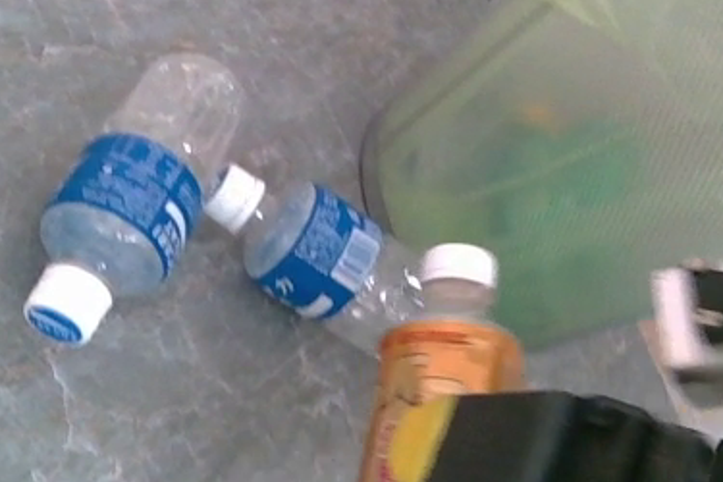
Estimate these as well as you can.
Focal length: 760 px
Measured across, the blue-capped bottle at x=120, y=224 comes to 6 cm.
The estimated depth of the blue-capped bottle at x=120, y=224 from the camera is 32 cm.
